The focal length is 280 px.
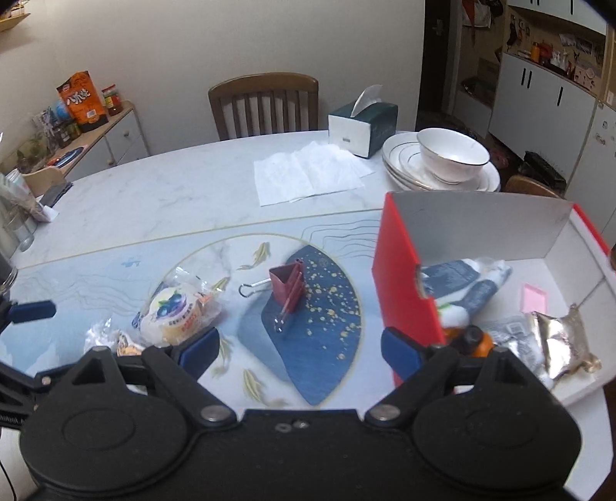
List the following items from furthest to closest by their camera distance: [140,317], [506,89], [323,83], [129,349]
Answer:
[506,89]
[323,83]
[140,317]
[129,349]

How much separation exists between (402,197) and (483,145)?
2660 millimetres

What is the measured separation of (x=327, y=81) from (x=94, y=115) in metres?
0.979

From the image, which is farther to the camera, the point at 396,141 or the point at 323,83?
the point at 323,83

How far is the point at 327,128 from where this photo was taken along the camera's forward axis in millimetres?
1214

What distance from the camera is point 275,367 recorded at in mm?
258

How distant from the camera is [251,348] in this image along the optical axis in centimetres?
27.2

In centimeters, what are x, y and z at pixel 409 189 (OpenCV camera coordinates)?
(15.0, -10.4, 37.3)

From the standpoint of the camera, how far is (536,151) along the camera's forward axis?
58.25 inches

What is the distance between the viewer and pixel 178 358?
3.57 inches

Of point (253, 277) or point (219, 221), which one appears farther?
point (219, 221)

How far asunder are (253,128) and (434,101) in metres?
2.450

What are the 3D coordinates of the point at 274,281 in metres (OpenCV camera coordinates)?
(-0.026, 0.018, 0.279)

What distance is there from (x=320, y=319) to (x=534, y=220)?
29.3 centimetres

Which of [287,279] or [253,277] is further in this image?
[253,277]

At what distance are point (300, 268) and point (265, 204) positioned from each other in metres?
0.176

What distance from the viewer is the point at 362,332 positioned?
10.92 inches

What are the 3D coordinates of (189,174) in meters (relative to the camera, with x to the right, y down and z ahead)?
(-0.215, -0.171, 0.507)

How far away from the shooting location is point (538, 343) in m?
0.223

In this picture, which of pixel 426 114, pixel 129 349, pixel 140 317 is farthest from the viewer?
pixel 426 114

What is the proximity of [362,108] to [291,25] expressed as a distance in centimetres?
76.9

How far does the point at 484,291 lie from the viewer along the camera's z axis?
0.216m

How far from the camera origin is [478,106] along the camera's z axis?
2033 millimetres
